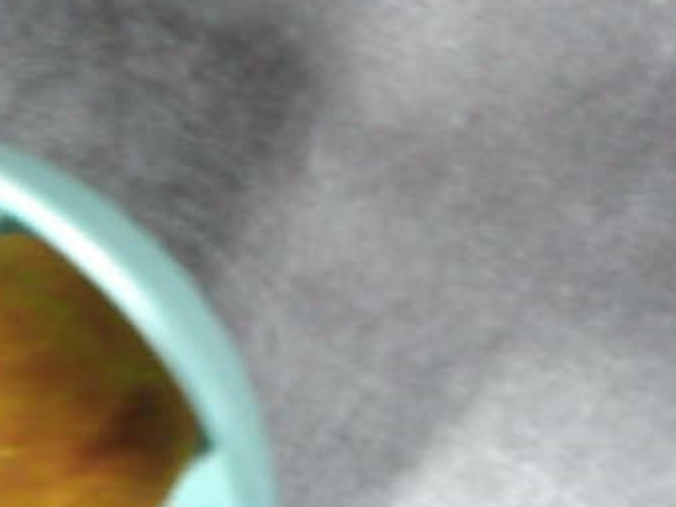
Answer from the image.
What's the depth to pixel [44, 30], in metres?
0.144 m.
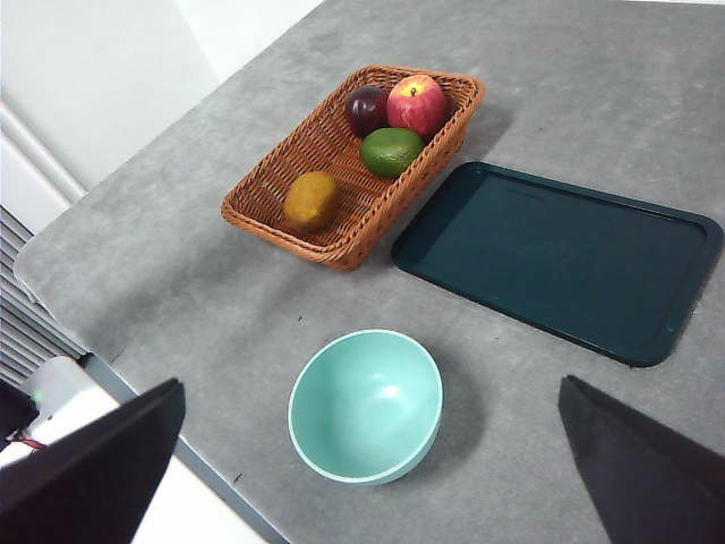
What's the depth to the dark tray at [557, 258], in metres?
0.469 m.
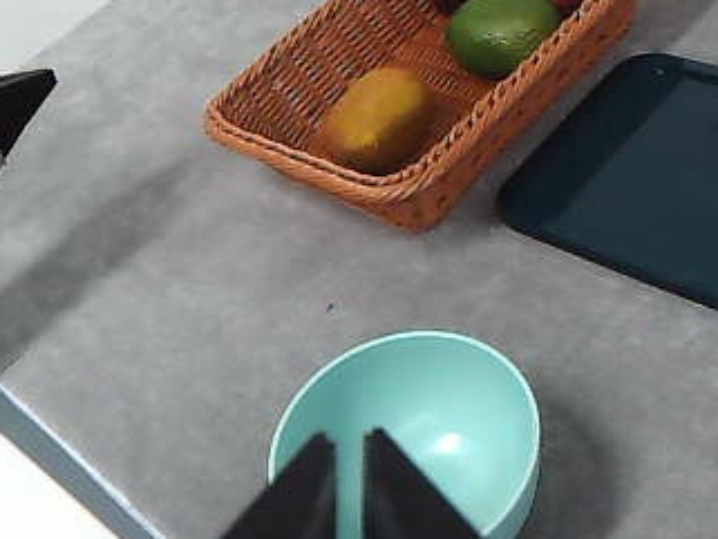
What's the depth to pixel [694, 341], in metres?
0.489 m.
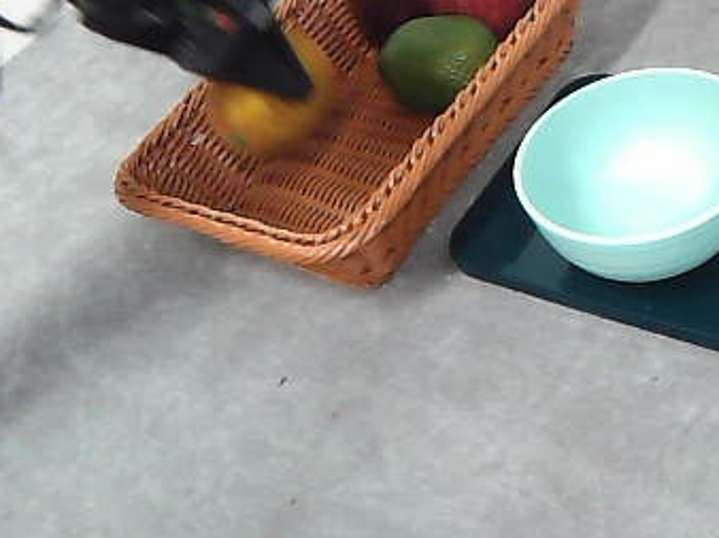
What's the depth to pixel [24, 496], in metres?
0.526 m.
